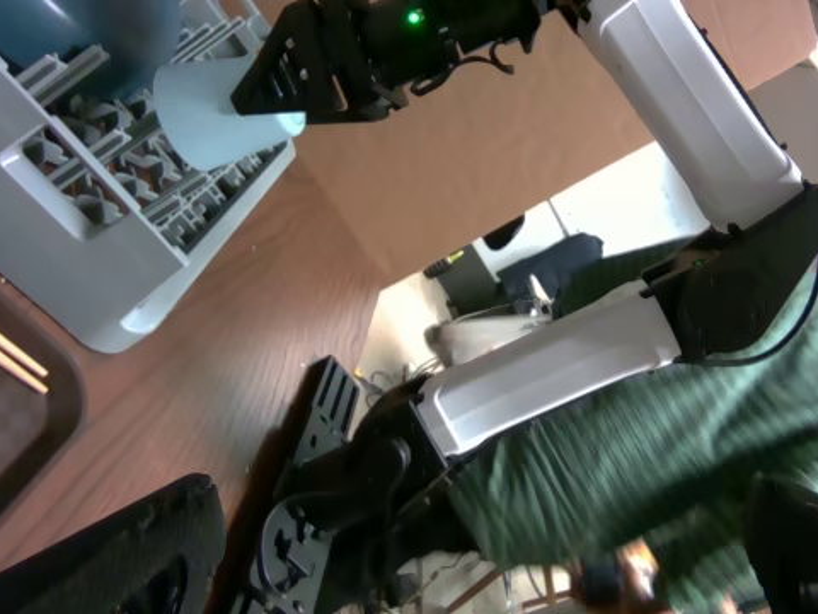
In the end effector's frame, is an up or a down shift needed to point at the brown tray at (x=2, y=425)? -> Down.
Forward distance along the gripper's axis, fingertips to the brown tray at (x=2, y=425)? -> 7 in.
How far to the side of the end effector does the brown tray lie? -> Left: 11 in.
